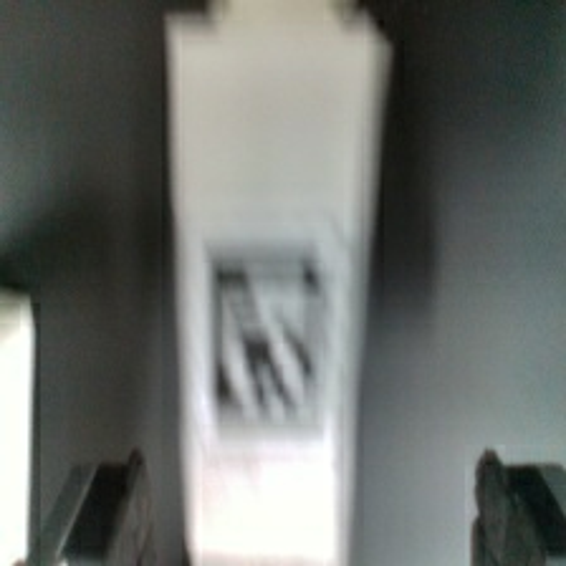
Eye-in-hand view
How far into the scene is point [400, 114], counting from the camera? From where the picture was taken, point [400, 114] is about 10.0 cm away.
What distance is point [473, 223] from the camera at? Point [473, 223] has a depth from the camera of 10.4 cm.
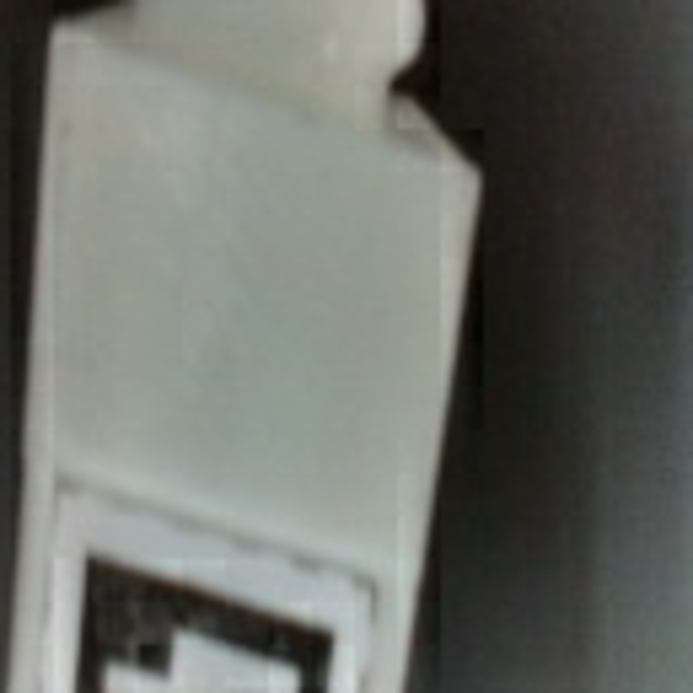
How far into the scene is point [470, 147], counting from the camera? From where the picture was taken, point [470, 147] is about 9.1 cm away.
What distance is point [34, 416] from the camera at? Point [34, 416] has a depth from the camera of 6.2 cm.
